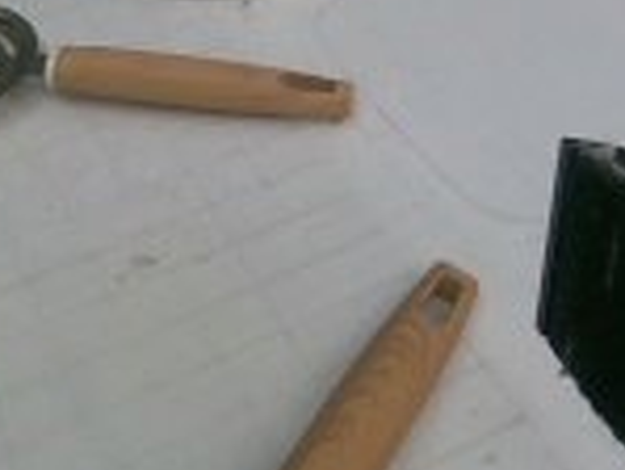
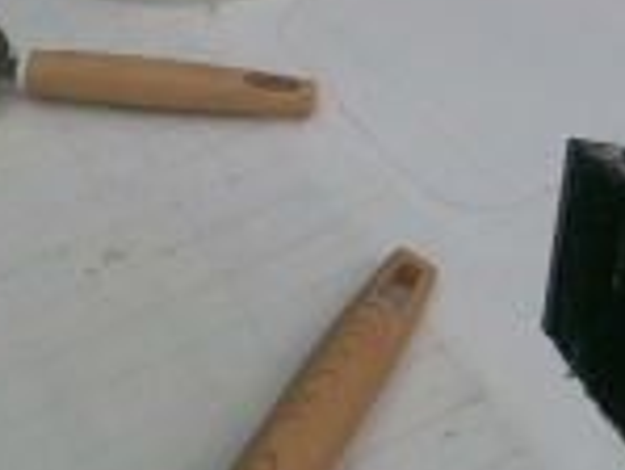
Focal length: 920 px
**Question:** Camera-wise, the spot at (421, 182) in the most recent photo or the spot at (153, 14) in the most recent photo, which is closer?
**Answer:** the spot at (421, 182) in the most recent photo

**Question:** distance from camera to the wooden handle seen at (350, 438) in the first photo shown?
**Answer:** 10.1 in

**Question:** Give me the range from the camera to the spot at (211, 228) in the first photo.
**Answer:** 12.9 in

